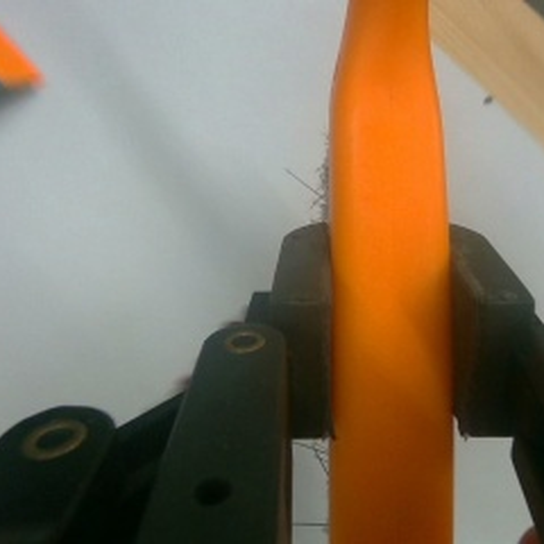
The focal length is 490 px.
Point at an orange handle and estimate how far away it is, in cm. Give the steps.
Location: (393, 447)
Edges: (334, 272), (447, 272)
Size in the image = 447 - 334 = 113 px
Actual size ≈ 2.0 cm
Depth = focal length × actual size / size in the image = 490 × 2.0 / 113 = 8.7 cm
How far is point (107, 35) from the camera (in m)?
0.236
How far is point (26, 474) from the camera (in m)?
0.055
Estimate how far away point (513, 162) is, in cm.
25.4
